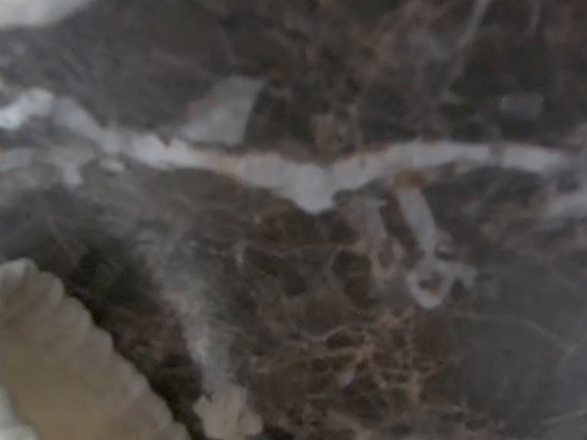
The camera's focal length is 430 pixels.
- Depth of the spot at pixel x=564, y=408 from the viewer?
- In camera coordinates, the spot at pixel x=564, y=408 has a depth of 0.080 metres.
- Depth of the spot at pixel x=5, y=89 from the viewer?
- The camera is separated from the spot at pixel x=5, y=89 by 0.069 metres.
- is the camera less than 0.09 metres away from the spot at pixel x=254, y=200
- Yep.
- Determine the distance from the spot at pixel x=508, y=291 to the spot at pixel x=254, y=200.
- The distance from the spot at pixel x=508, y=291 to the spot at pixel x=254, y=200 is 0.046 metres.
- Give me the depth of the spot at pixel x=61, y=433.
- The range from the camera to the spot at pixel x=61, y=433 is 0.074 metres.
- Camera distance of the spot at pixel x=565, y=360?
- The picture puts the spot at pixel x=565, y=360 at a depth of 0.078 metres.
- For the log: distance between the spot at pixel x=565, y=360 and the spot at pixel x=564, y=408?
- A string stretched from the spot at pixel x=565, y=360 to the spot at pixel x=564, y=408 would measure 0.010 metres.
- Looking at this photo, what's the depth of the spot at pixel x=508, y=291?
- The distance from the camera to the spot at pixel x=508, y=291 is 0.075 metres.
